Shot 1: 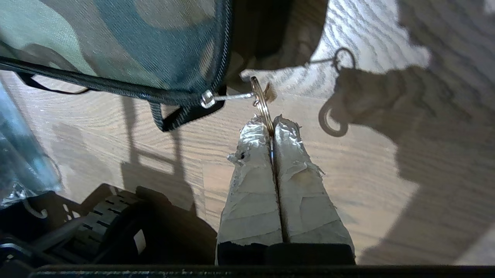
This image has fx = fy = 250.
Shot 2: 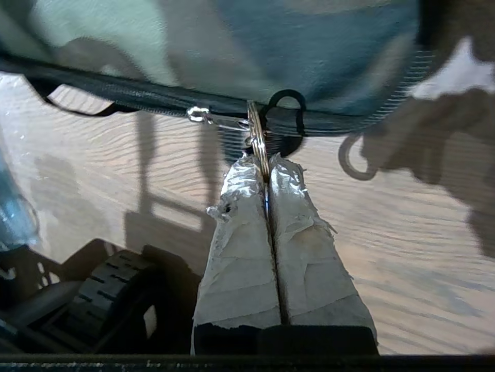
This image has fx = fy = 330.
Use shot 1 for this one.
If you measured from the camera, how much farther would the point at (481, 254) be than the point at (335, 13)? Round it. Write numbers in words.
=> two inches
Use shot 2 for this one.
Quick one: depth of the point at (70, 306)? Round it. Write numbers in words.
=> fifteen inches
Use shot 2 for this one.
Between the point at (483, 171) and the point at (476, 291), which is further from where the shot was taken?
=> the point at (476, 291)
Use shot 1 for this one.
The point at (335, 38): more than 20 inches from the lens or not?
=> no
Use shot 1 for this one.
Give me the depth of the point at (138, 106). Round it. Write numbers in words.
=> fifteen inches
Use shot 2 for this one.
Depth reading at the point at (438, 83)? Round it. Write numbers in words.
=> ten inches
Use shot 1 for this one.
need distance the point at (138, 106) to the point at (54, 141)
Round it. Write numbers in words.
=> twelve inches
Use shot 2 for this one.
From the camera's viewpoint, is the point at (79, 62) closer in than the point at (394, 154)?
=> yes
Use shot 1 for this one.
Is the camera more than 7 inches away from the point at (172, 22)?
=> no
